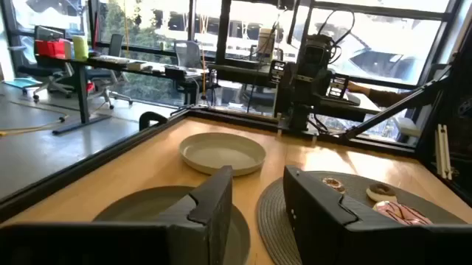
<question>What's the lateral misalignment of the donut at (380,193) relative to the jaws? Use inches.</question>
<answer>9.9 inches to the right</answer>
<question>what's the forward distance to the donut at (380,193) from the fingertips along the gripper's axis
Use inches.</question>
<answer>10.9 inches</answer>
